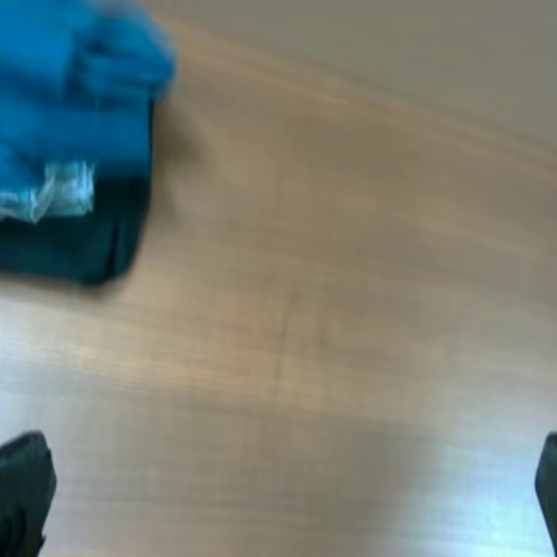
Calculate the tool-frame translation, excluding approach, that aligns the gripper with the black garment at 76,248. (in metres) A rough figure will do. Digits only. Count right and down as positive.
(-0.16, 0.07)
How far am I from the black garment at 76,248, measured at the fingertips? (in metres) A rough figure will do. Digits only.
0.32
